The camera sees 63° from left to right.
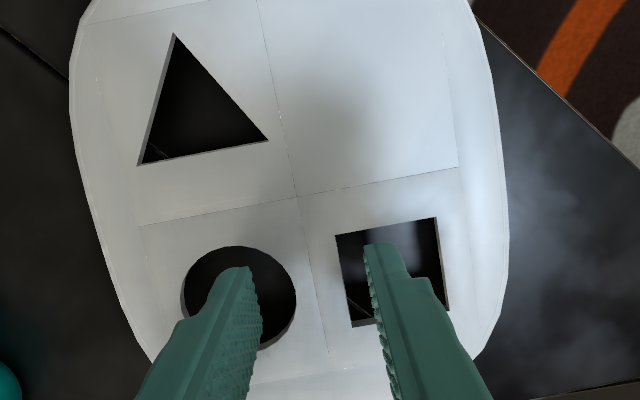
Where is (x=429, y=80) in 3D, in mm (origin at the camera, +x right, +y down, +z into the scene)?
(35, -38, 166)

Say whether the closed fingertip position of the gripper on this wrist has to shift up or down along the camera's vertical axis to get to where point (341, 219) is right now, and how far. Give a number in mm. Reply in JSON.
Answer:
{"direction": "up", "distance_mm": 24}

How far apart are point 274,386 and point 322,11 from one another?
0.131 m

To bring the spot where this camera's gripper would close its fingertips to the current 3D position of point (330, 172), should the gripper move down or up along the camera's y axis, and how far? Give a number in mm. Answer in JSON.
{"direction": "up", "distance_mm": 39}

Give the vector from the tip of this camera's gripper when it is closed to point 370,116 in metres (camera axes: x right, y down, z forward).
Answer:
(0.019, -0.057, -0.014)

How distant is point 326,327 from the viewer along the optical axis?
186 mm

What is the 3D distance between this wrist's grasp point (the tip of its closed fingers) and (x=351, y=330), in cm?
2.2

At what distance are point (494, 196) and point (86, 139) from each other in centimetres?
13.6

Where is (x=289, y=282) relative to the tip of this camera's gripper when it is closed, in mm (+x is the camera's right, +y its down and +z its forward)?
(-10, 3, 29)

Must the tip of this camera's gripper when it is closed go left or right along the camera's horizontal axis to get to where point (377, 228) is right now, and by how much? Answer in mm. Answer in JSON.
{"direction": "right", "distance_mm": 25}

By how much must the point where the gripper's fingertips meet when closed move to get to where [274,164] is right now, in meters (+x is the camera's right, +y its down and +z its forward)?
(-0.012, -0.042, -0.011)

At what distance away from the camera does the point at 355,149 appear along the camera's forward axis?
0.172 m

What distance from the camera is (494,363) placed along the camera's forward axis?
0.221 metres

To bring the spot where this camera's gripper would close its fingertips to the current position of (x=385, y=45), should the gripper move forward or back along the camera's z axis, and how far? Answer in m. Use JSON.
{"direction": "back", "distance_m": 0.019}

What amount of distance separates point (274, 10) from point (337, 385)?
0.132m

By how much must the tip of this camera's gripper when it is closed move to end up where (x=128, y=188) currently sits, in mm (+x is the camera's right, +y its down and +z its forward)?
(-61, -34, -9)

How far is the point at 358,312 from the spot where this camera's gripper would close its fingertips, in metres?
0.041

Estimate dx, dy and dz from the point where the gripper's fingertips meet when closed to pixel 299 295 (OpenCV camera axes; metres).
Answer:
(-0.004, 0.003, 0.000)

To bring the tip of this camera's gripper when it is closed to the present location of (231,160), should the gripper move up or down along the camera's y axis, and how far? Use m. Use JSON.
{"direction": "up", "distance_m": 0.043}

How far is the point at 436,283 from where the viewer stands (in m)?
0.212
